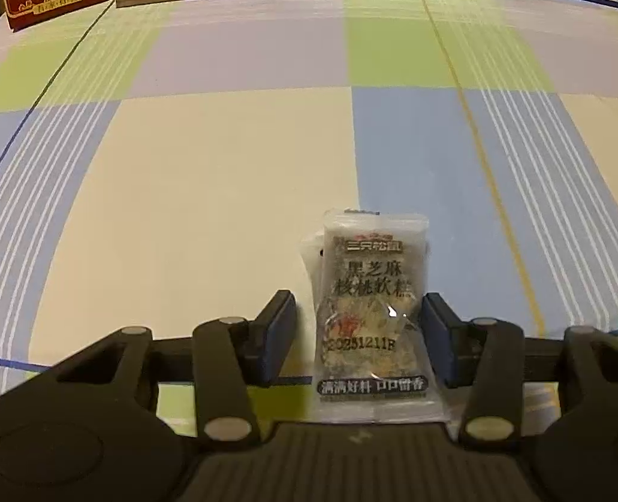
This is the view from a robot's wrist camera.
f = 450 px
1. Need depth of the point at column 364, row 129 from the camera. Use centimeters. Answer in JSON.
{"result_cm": 23.8}
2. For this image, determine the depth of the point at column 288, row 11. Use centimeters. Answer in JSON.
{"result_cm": 32.0}
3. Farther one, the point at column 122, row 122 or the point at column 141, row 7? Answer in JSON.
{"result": "point at column 141, row 7"}
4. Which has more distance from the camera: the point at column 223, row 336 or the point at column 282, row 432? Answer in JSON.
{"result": "point at column 223, row 336"}
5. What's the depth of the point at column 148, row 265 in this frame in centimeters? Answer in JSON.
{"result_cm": 19.0}
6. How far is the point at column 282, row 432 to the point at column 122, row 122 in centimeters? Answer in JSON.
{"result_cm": 23.3}
